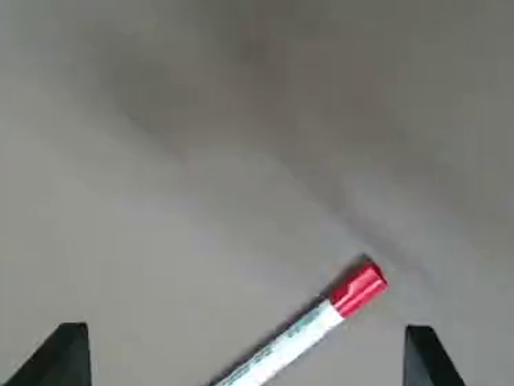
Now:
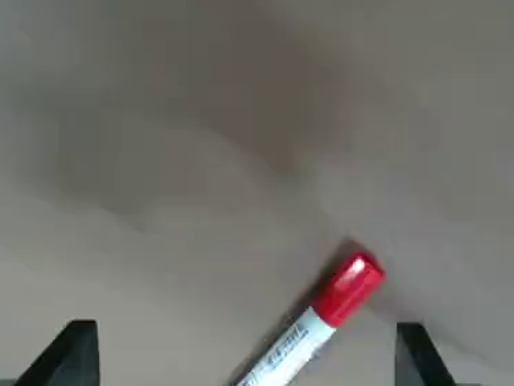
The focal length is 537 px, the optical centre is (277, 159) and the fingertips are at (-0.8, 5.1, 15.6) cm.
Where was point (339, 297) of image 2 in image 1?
[351, 295]
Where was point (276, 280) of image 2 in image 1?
[296, 271]
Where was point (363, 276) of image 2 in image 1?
[372, 282]
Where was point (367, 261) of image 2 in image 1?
[377, 271]
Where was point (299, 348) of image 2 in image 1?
[314, 328]
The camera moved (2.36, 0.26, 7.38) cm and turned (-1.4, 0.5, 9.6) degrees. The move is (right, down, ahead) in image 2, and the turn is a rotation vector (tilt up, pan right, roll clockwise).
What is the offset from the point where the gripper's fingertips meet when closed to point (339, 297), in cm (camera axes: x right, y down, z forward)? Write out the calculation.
Same point in image 1: (351, 295)
Lens distortion: small
With the camera's turn undone = (351, 295) rotated by (1.4, -0.5, -9.6) degrees = (366, 267)
Parallax in y = 267 - 297 = -30 px
Pixels from centre = 267 - 159 = 108 px
Depth = (focal length × move down - pixels from centre × move ahead) / parallax = (537 × 0.26 - 108 × 7.38) / (-30) = (139.62 - 797.04) / (-30) = -657.42 / (-30) = 21.9 cm
Right of the camera = (x - centre x) × depth / focal length = (339 - 277) × 21.9 / 537 = 2.5 cm
Down from the camera = (y - centre y) × depth / focal length = (297 - 159) × 21.9 / 537 = 5.6 cm
Offset = (right, down, depth) - fingertips = (2.5, 5.6, 21.9) - (-0.8, 5.1, 15.6) = (3.3, 0.5, 6.3) cm
Would closing now pinch that exact spot? no
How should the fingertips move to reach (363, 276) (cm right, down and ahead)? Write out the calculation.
Same point in image 1: (372, 282)
Lens distortion: small
With the camera's turn undone = (372, 282) rotated by (1.4, -0.5, -9.6) degrees = (385, 251)
Parallax in y = 251 - 276 = -25 px
Pixels from centre = 251 - 159 = 92 px
Depth = (focal length × move down - pixels from centre × move ahead) / parallax = (537 × 0.26 - 92 × 7.38) / (-25) = (139.62 - 678.96) / (-25) = -539.34 / (-25) = 21.6 cm
Right of the camera = (x - centre x) × depth / focal length = (363 - 277) × 21.6 / 537 = 3.5 cm
Down from the camera = (y - centre y) × depth / focal length = (276 - 159) × 21.6 / 537 = 4.7 cm
Offset = (right, down, depth) - fingertips = (3.5, 4.7, 21.6) - (-0.8, 5.1, 15.6) = (4.3, -0.4, 6.0) cm
Would closing now pinch that exact spot? no
